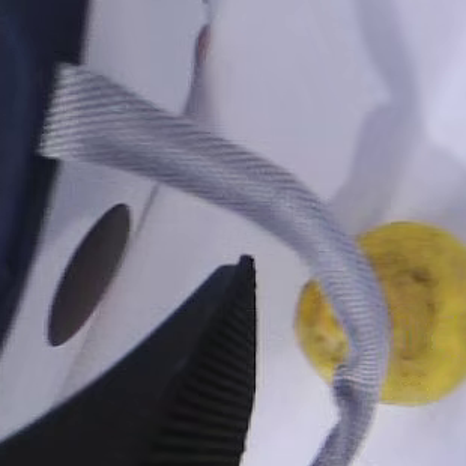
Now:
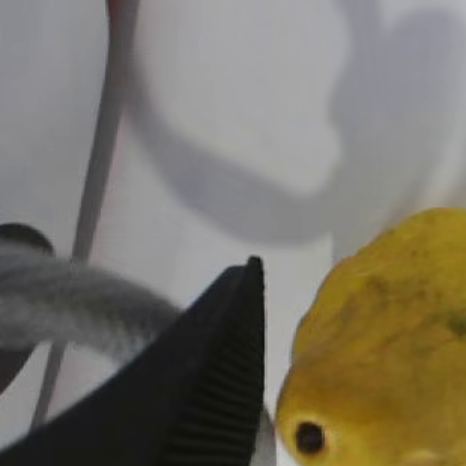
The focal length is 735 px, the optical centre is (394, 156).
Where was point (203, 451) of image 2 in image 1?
on the gripper
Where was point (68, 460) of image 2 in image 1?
on the gripper
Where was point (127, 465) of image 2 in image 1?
on the gripper
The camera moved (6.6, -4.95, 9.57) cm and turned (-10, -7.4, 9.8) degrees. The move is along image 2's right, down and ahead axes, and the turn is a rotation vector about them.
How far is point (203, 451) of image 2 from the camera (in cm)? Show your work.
Match in image 1: it moves with the camera, so can't triangulate
Estimated depth ≈ 8.6 cm
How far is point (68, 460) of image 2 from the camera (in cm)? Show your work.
Match in image 1: it moves with the camera, so can't triangulate
Estimated depth ≈ 6.8 cm
